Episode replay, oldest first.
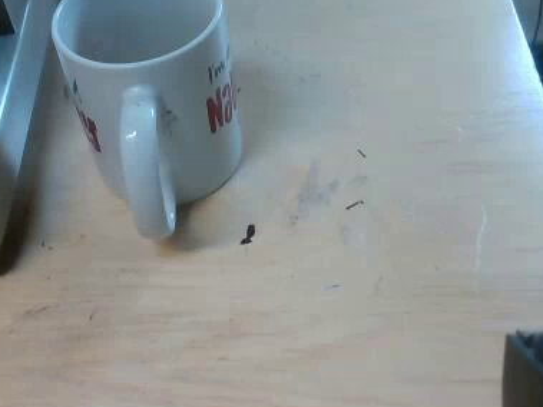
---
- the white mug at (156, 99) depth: 0.39 m
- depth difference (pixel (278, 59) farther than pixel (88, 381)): 0.14 m
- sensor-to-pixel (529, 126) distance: 0.47 m
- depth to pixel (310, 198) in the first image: 0.45 m
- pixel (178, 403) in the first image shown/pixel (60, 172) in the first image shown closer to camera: pixel (178, 403) in the first image shown
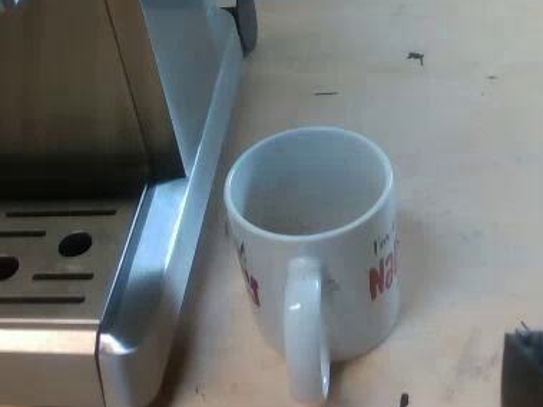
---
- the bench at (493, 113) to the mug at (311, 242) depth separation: 0.20 m
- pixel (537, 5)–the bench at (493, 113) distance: 0.14 m
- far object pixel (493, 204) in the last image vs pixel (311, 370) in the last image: pixel (493, 204) in the last image
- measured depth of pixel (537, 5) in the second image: 0.68 m
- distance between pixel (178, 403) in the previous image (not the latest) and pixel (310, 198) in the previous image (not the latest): 0.13 m
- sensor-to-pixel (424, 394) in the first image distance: 0.37 m
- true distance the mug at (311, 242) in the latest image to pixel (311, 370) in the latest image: 0.06 m
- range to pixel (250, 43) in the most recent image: 0.68 m
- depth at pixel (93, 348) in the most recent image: 0.42 m
